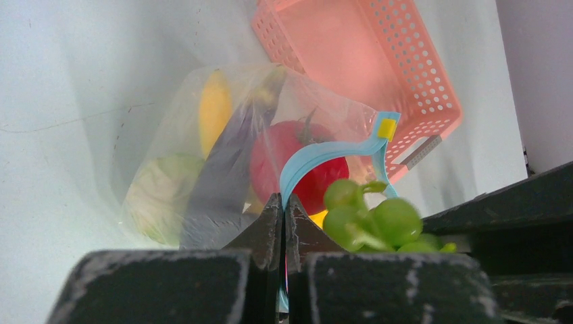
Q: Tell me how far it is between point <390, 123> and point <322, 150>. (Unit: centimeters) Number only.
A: 4.3
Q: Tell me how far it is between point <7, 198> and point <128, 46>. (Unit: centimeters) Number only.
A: 20.5
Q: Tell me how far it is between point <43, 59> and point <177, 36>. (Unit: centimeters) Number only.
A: 14.3
